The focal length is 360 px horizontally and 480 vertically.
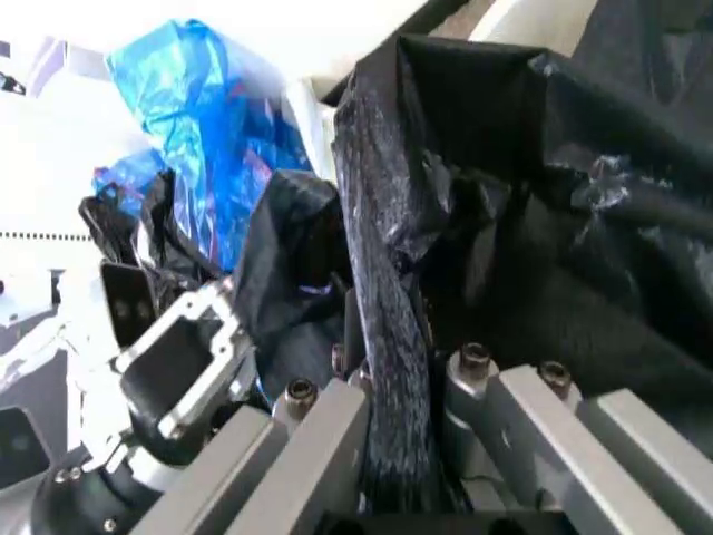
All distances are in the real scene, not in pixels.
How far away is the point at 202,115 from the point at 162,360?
20.56 inches

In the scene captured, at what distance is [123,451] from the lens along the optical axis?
0.596 ft

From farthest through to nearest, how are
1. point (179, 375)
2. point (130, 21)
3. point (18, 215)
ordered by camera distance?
point (18, 215)
point (130, 21)
point (179, 375)

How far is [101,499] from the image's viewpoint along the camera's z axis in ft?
0.615

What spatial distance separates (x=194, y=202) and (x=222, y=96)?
15.2 centimetres

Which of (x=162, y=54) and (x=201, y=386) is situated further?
(x=162, y=54)

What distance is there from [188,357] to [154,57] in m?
0.566

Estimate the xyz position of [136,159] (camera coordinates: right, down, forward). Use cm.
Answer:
(-49.5, -19.0, 81.5)

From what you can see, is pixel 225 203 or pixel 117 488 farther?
pixel 225 203

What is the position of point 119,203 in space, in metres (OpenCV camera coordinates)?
(-0.526, -0.114, 0.804)

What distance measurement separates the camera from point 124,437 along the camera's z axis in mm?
178

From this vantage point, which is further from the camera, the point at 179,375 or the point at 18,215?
the point at 18,215

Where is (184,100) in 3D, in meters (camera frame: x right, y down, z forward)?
(-0.286, -0.215, 0.605)

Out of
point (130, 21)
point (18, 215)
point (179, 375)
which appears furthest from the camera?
point (18, 215)

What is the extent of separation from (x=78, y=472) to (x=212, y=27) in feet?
1.880

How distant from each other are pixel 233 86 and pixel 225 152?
0.313ft

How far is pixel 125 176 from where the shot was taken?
802mm

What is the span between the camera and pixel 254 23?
60.3 centimetres

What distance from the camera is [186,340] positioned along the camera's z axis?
18.3 cm

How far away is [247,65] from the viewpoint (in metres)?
0.687

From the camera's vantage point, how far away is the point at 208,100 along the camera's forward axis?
0.620 m

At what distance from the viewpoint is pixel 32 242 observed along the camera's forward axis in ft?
3.143

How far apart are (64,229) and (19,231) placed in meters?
0.094
